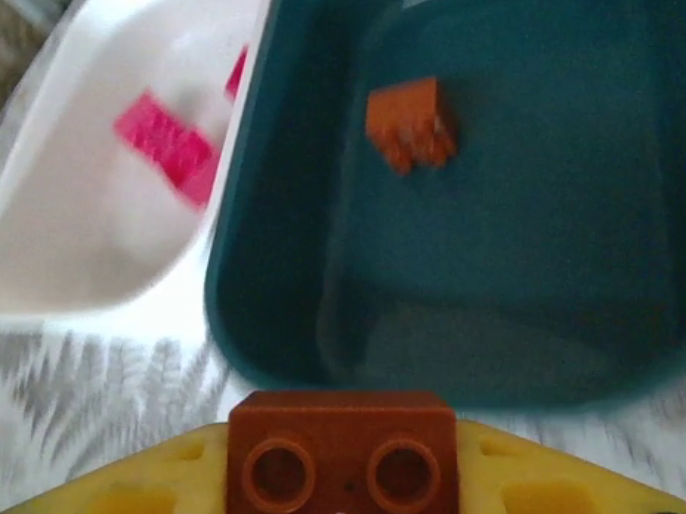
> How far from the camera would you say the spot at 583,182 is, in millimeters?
225 mm
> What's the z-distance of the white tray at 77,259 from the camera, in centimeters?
34 cm
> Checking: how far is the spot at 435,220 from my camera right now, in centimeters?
25 cm
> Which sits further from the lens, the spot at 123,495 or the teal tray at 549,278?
the teal tray at 549,278
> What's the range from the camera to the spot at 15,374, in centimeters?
34 cm
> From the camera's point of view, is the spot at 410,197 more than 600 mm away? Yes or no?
no
